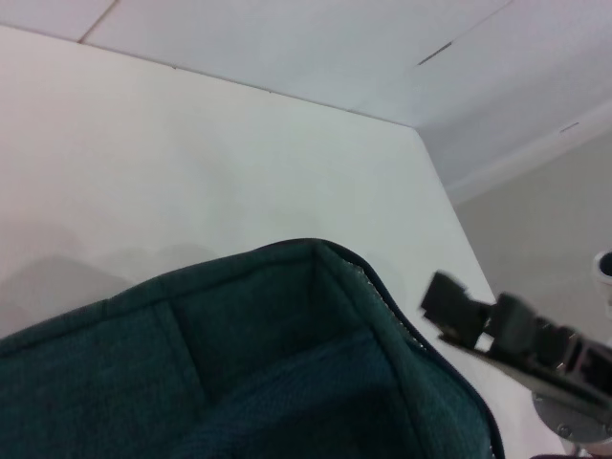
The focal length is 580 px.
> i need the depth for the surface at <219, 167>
0.493 m
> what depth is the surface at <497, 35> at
0.676 m
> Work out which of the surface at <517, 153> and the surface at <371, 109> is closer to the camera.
the surface at <371, 109>
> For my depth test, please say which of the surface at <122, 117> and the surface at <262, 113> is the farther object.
the surface at <262, 113>
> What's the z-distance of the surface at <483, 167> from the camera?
1.317 m
